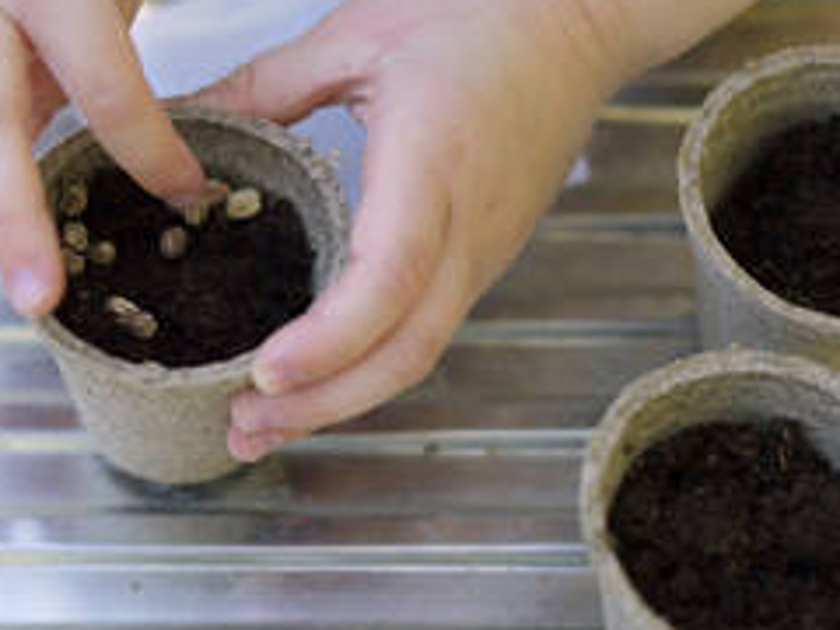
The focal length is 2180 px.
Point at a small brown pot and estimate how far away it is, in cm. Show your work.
Position in the image: (201, 393)
Edge pixels: (124, 470), (257, 120)
Apparent size = √((257 - 124)² + (470 - 120)²) = 374 px
Real size ≈ 7.3 cm
Distance = focal length · real size / apparent size = 2180 · 7.3 / 374 = 42.6 cm
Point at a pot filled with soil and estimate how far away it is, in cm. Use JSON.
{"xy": [750, 533], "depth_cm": 39.5}
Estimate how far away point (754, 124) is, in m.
0.430
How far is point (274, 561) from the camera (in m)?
0.455
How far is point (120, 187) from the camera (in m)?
0.435
